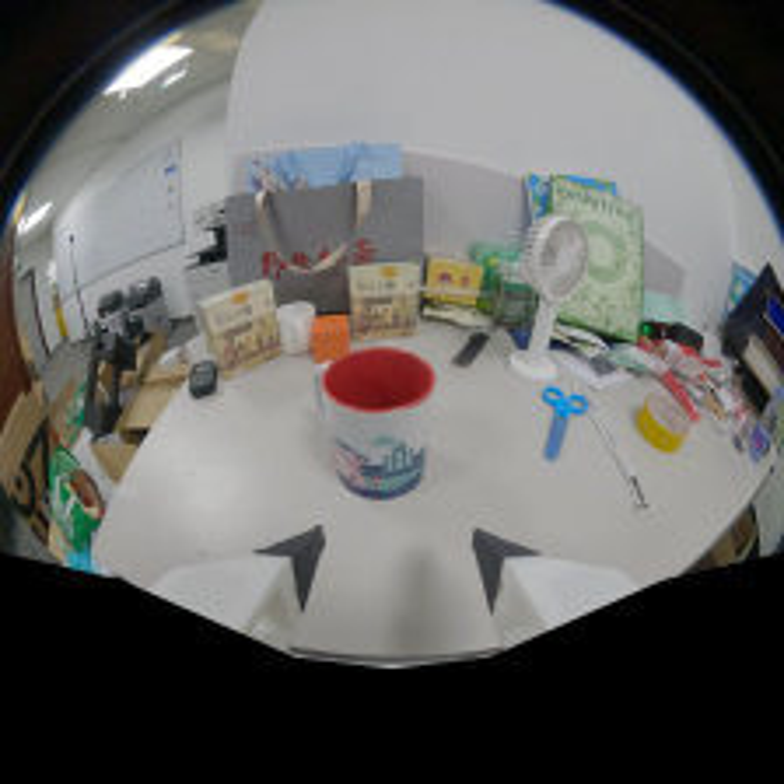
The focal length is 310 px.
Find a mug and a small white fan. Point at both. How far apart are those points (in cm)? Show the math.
Mug: pixel (393, 435), depth ~ 19.3 cm
Small white fan: pixel (558, 246), depth ~ 27.8 cm
Difference across the image ~ 26.8 cm
Depth difference = 27.8 - 19.3 = 8.5 cm
Distance = sqrt(difference across the image**2 + depth difference**2) = sqrt(26.8**2 + 8.5**2) = 28.1 cm
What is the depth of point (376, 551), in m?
0.198
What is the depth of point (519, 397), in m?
0.341
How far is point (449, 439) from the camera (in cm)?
28.9
